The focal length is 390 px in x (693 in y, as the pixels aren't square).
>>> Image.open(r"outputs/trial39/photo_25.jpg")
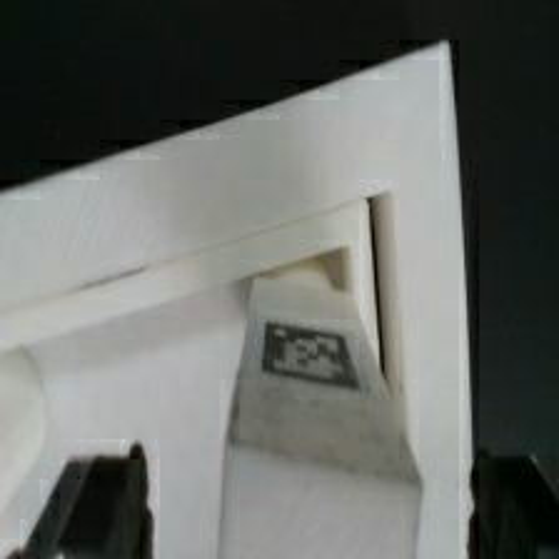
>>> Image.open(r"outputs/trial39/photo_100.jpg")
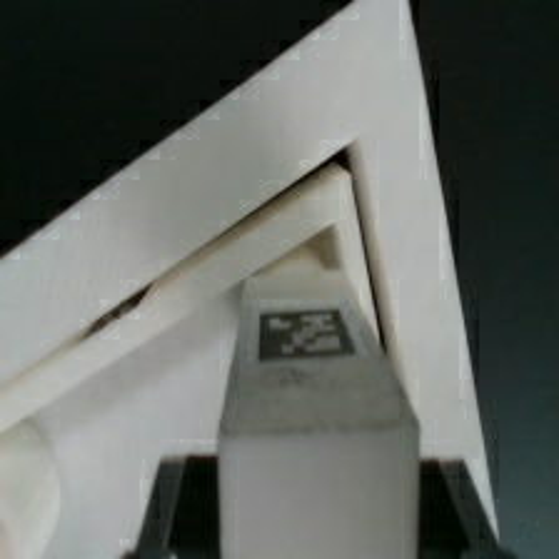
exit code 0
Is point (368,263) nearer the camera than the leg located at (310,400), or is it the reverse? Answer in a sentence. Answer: The leg located at (310,400) is closer to the camera.
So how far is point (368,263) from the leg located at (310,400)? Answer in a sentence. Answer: It's about 6.6 centimetres.
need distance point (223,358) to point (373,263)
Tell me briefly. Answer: Looks like 6.1 centimetres.
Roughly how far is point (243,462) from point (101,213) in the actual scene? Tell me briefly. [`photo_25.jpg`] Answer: Somewhere around 8.1 centimetres.
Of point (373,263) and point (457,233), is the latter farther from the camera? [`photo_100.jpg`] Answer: Yes.
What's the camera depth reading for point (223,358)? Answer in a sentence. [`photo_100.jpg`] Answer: The depth is 15.1 centimetres.
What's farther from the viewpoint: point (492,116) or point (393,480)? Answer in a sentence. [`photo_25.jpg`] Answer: Point (492,116) is more distant.
